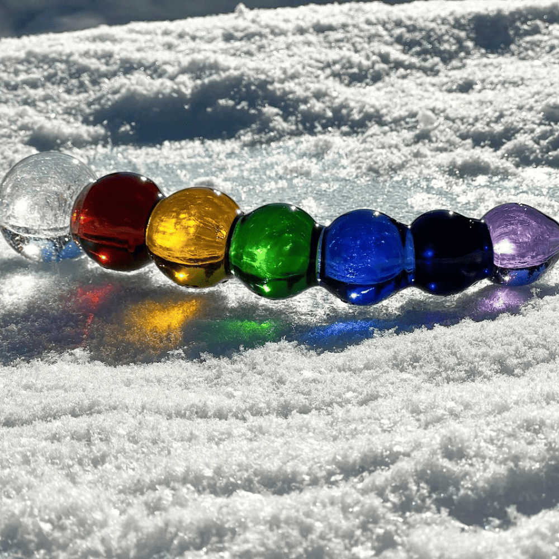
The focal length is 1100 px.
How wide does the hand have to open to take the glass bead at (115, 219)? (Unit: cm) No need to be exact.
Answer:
I'd estimate 3 centimetres.
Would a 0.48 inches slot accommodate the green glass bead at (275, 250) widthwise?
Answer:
No
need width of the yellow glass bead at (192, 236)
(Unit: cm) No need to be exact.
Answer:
I'd put it at 3 centimetres.
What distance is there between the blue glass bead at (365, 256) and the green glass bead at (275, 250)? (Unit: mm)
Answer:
Around 24 millimetres.
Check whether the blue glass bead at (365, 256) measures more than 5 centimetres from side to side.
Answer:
No
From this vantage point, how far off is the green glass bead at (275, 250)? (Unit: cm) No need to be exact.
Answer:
About 29 centimetres.
